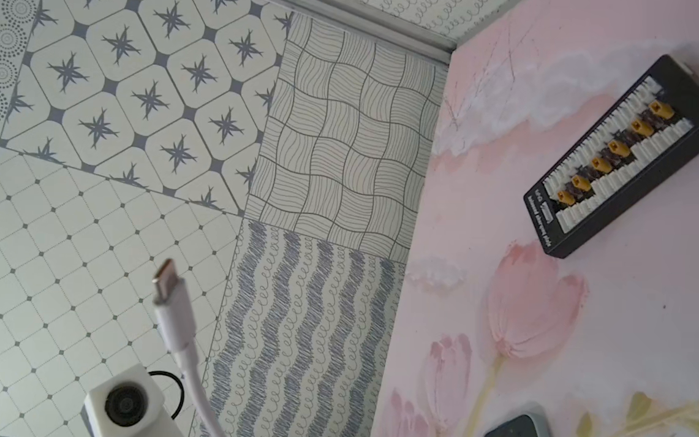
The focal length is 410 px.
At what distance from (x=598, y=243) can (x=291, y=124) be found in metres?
0.442

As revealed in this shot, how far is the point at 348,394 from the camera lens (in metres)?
0.661

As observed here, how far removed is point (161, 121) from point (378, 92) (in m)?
0.347

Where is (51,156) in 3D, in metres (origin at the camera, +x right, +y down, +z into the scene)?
(-0.414, -0.081, 0.529)

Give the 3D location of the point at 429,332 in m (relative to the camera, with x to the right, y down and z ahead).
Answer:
(0.099, 0.136, 0.535)

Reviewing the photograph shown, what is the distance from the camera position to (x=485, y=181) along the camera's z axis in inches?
20.05

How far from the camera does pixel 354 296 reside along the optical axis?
0.670m

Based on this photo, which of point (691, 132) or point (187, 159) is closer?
point (691, 132)

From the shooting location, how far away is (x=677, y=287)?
0.291 meters

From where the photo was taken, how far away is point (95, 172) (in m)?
0.548

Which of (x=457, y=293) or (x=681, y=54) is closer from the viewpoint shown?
(x=681, y=54)

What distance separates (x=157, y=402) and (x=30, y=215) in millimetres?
460

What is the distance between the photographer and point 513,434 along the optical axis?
359mm

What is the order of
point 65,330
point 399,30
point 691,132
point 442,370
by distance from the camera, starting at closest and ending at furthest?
point 691,132 → point 442,370 → point 65,330 → point 399,30

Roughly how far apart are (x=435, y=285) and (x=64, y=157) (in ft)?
1.748

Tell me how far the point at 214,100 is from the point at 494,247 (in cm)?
43.4

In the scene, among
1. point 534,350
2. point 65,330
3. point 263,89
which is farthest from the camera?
point 263,89

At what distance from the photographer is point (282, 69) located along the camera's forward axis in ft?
2.120

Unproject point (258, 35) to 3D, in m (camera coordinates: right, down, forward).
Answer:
(-0.143, -0.262, 0.636)

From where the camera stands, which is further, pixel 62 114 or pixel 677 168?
pixel 62 114

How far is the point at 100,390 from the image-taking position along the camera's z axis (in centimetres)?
20.0

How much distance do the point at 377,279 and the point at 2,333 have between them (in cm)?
54.7

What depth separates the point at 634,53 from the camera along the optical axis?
37.1 centimetres
